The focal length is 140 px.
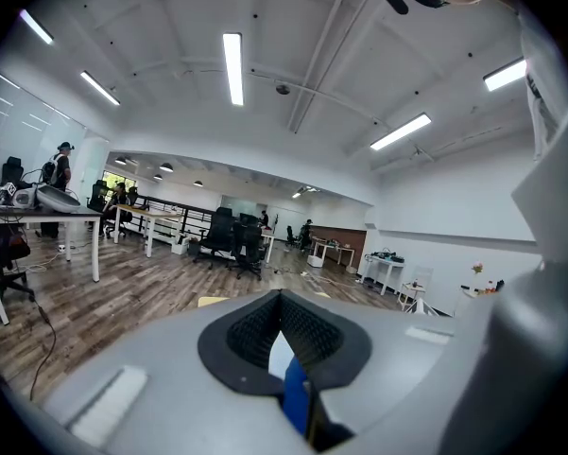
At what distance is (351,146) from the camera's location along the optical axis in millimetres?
3290

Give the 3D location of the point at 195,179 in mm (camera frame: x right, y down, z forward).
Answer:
(-3334, -1793, 4639)

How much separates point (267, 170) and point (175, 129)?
8.877 feet

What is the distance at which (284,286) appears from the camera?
2.45 m

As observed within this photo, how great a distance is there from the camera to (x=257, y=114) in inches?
115.29

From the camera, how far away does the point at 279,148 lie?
3172mm

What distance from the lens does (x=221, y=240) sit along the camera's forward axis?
107.38 inches

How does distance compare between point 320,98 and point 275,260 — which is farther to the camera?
point 275,260

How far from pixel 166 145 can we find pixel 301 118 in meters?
3.34

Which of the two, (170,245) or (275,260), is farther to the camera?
(275,260)

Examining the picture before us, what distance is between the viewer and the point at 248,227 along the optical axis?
6.905ft

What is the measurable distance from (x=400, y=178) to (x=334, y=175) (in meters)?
1.85

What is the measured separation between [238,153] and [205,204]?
2837mm

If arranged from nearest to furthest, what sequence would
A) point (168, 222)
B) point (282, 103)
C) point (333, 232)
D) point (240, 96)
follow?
1. point (240, 96)
2. point (282, 103)
3. point (168, 222)
4. point (333, 232)

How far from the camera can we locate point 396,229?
3.09 metres

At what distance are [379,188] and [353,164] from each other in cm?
111.7

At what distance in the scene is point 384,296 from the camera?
261.9 centimetres

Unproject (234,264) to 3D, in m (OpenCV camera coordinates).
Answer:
(-1.003, 0.764, 2.793)

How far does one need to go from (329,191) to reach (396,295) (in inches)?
119.14

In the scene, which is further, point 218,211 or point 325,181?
point 325,181

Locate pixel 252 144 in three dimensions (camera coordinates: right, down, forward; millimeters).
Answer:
(-737, -1986, 3039)

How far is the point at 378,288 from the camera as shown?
307.6 cm

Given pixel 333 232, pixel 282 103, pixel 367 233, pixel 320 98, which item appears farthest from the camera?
pixel 333 232
